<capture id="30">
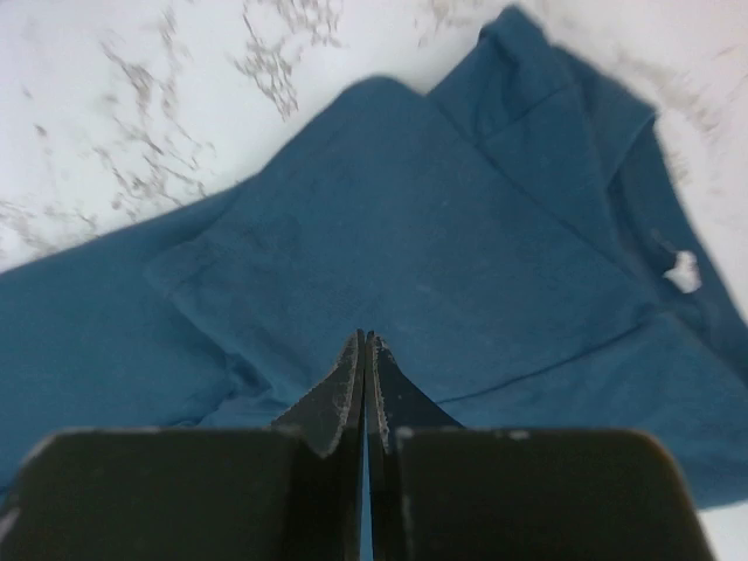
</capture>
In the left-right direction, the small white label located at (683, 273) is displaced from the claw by 16.3 cm to the right.
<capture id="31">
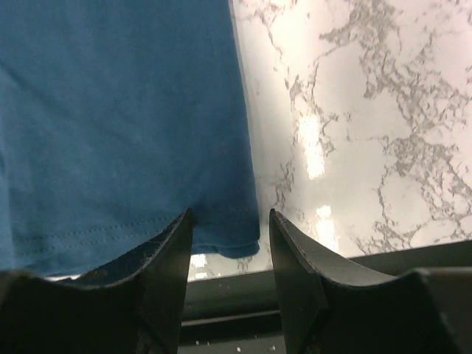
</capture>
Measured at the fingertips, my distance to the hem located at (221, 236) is 1.1 cm.
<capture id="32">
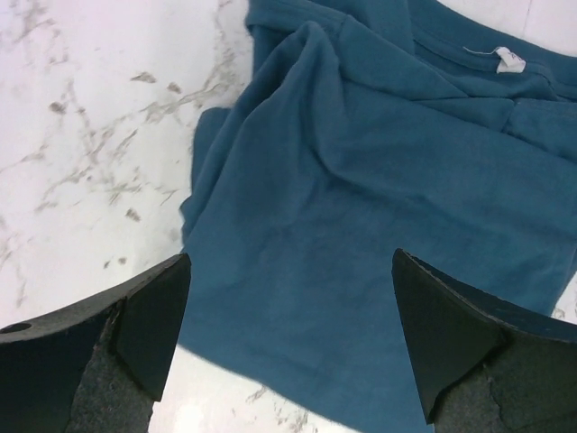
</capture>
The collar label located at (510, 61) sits 18.2 cm from the gripper's fingertips.
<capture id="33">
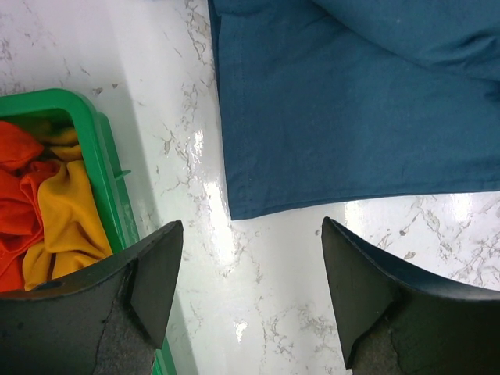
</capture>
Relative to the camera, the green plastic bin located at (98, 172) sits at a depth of 19.4 cm.
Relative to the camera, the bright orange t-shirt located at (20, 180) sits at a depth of 19.4 cm.
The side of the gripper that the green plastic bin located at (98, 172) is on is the left.
